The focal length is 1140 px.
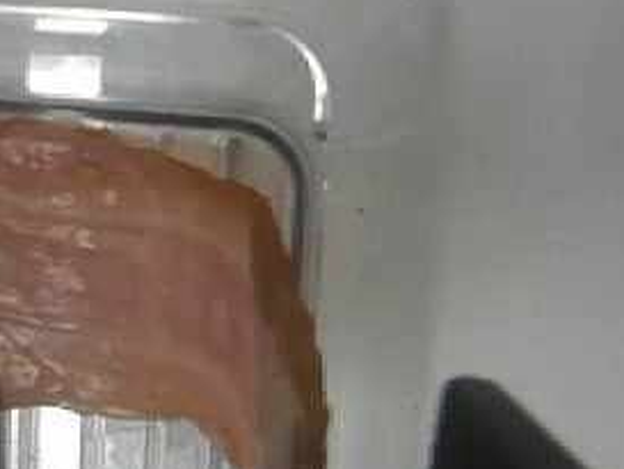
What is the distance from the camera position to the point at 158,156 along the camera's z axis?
0.181 metres

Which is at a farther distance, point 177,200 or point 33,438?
point 33,438

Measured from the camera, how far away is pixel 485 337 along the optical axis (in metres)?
0.187

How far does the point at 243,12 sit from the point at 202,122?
19 mm

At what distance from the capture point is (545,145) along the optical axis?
0.589ft

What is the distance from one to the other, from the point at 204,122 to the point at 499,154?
0.154 ft

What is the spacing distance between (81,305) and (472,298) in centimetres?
6.3

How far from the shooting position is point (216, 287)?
0.567 feet

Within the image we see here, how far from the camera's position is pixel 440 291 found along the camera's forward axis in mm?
186

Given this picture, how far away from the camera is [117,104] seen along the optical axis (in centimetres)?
18.4

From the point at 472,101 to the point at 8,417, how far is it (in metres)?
0.096

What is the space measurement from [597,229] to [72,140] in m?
0.084

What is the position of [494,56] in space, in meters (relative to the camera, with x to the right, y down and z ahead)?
(0.028, -0.027, 0.177)

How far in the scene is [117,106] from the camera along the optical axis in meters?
0.184

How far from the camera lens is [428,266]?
0.608 ft

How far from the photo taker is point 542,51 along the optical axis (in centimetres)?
17.6

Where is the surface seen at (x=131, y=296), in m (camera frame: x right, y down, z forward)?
(-0.029, 0.010, 0.184)

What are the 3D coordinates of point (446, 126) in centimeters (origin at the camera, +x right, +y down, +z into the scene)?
(2.1, -1.7, 18.0)
